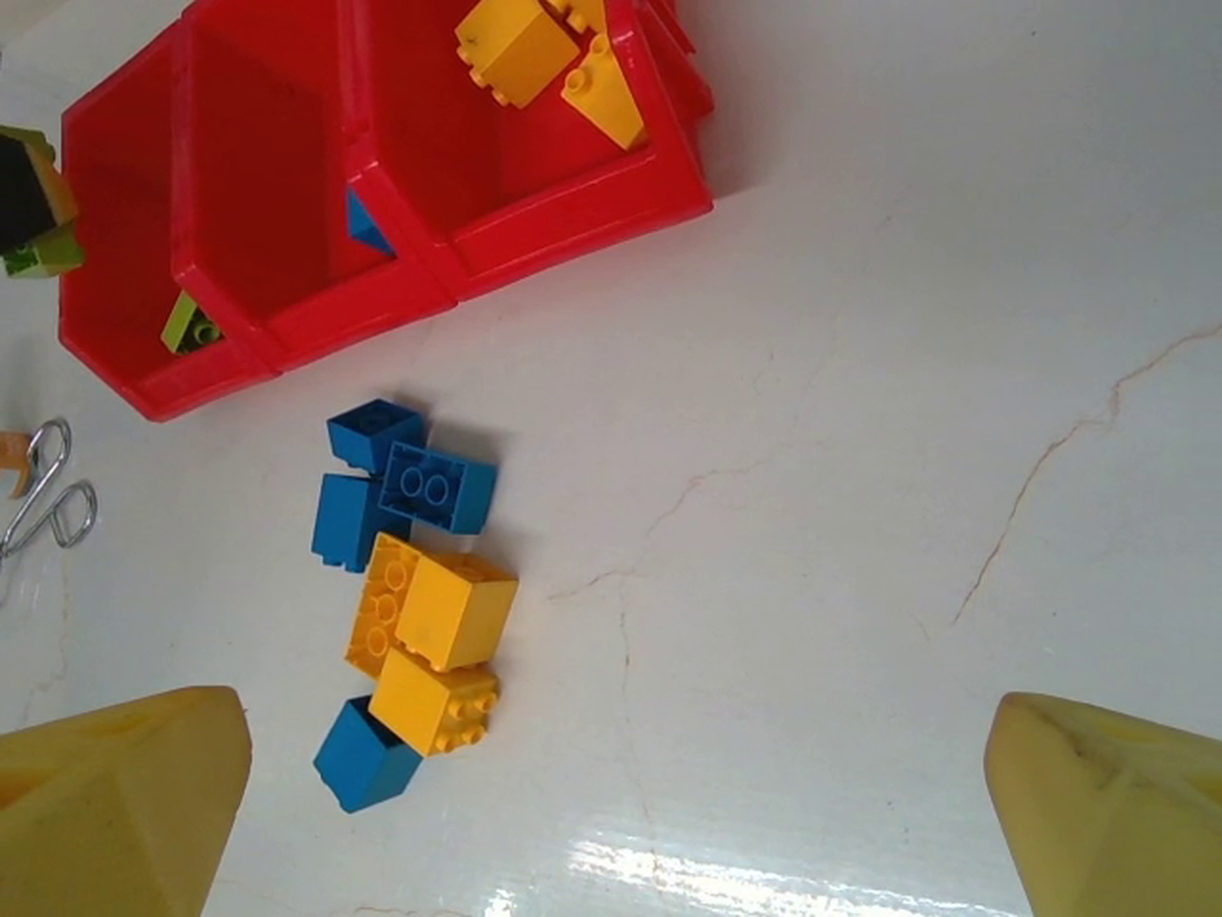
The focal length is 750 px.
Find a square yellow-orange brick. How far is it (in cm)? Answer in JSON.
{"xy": [455, 610], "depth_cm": 30.5}
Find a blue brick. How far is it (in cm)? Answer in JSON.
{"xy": [363, 434], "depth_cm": 33.9}
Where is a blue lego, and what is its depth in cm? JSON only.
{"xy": [363, 763], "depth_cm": 32.3}
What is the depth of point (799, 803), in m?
0.26
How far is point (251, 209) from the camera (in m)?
0.38
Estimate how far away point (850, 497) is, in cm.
26.0
